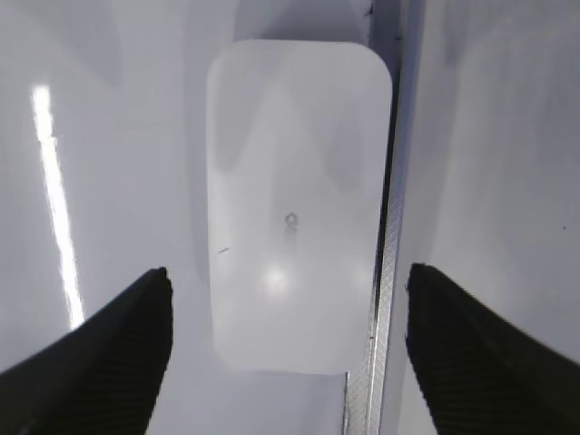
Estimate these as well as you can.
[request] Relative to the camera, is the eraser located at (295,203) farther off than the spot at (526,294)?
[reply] no
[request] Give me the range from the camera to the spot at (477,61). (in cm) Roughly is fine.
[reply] 17
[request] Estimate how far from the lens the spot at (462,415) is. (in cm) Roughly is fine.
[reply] 9
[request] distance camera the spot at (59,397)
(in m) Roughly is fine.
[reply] 0.07
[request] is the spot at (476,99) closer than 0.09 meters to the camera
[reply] no
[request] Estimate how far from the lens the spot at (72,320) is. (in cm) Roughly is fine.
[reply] 24
